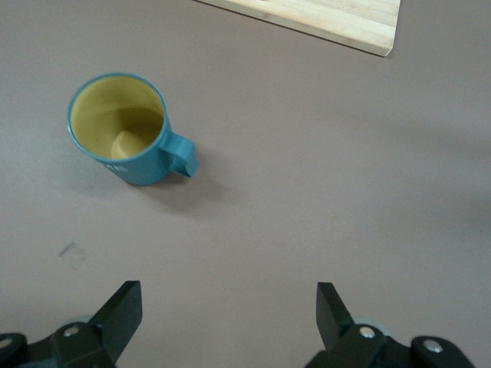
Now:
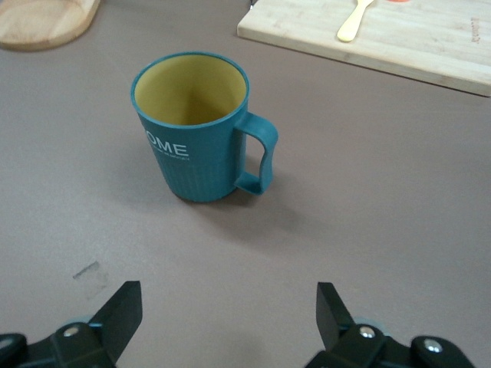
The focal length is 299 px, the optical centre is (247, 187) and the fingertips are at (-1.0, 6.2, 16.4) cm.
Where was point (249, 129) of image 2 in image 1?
[170, 148]
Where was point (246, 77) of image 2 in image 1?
[160, 94]
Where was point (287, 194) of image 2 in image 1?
[213, 168]
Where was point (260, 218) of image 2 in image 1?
[192, 193]
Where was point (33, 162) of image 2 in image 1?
out of view
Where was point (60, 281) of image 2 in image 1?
[49, 259]
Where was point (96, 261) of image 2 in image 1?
[72, 241]
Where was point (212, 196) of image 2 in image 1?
[153, 181]
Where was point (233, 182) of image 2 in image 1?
[168, 168]
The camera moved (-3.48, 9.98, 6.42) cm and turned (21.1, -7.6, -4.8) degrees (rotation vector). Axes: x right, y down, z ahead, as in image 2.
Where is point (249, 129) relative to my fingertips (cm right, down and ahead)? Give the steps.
In image 1: (170, 148)
Lens distortion: small
With the camera's turn undone = (170, 148) rotated by (-21.1, 7.6, 4.8) degrees = (209, 255)
Disparity in y = 255 - 129 = 126 px
Pixels from centre = 255 - 187 = 68 px
Depth = (focal length * move down - pixels from centre * move ahead) / disparity = (299 * 9.98 - 68 * 6.42) / 126 = (2984.02 - 436.56) / 126 = 2547.46 / 126 = 20.2 cm
Right of the camera = (x - centre x) * depth / focal length = (249 - 247) * 20.2 / 299 = 0.1 cm
Down from the camera = (y - centre y) * depth / focal length = (129 - 187) * 20.2 / 299 = -3.9 cm
From the fingertips = (right, down, depth) - fingertips = (0.1, -3.9, 20.2) - (-1.0, 6.2, 16.4) = (1.1, -10.1, 3.8) cm
If I closed now, would that point be between the fingertips? no
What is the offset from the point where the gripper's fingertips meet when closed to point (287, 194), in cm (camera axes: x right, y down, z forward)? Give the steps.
In image 1: (213, 168)
Lens distortion: small
With the camera's turn undone = (213, 168) rotated by (-21.1, 7.6, 4.8) degrees = (250, 280)
Disparity in y = 280 - 194 = 86 px
Pixels from centre = 280 - 187 = 93 px
Depth = (focal length * move down - pixels from centre * move ahead) / disparity = (299 * 9.98 - 93 * 6.42) / 86 = (2984.02 - 597.06) / 86 = 2386.96 / 86 = 27.8 cm
Right of the camera = (x - centre x) * depth / focal length = (287 - 247) * 27.8 / 299 = 3.7 cm
Down from the camera = (y - centre y) * depth / focal length = (194 - 187) * 27.8 / 299 = 0.7 cm
From the fingertips = (right, down, depth) - fingertips = (3.7, 0.7, 27.8) - (-1.0, 6.2, 16.4) = (4.7, -5.5, 11.4) cm
If I closed now, would that point be between the fingertips? no
